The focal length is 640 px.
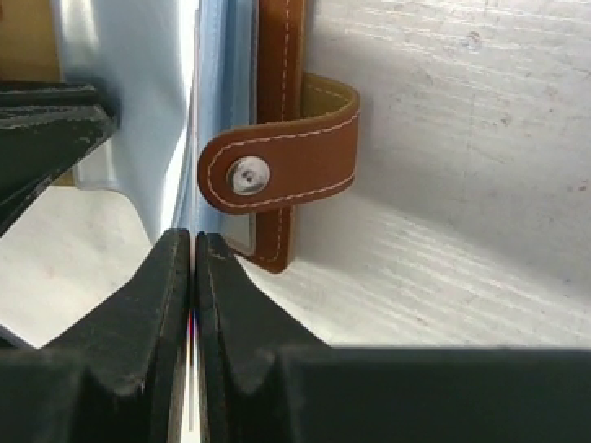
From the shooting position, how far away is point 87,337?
0.08 m

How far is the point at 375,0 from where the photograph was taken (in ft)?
0.45

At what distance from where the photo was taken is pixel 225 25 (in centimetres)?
14.6

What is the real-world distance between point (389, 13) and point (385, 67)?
0.01m

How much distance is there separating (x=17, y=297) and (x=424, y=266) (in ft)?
0.74

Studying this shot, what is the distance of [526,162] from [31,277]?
0.23 m

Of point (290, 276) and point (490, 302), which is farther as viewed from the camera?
point (290, 276)

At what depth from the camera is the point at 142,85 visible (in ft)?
0.57

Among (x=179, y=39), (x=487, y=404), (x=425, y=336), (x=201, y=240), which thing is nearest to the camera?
(x=487, y=404)

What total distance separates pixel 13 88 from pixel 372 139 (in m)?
0.10

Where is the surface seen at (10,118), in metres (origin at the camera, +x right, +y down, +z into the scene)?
(-0.078, -0.028, 0.167)

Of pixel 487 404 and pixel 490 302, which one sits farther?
pixel 490 302

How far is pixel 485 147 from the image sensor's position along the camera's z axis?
141 mm

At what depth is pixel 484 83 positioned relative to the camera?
13.4 centimetres

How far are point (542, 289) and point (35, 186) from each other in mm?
139

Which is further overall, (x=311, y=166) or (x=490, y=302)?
(x=490, y=302)

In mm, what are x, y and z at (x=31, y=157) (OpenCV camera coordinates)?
(-77, -18, 178)

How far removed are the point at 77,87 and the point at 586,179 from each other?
13.3 centimetres

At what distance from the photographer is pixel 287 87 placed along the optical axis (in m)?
0.15

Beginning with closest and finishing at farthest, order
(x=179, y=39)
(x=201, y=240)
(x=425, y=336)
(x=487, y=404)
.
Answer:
(x=487, y=404) < (x=201, y=240) < (x=179, y=39) < (x=425, y=336)

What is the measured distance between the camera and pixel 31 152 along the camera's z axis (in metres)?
0.18

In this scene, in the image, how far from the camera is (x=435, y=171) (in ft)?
0.49

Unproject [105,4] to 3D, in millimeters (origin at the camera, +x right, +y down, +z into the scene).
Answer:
(-52, -60, 168)
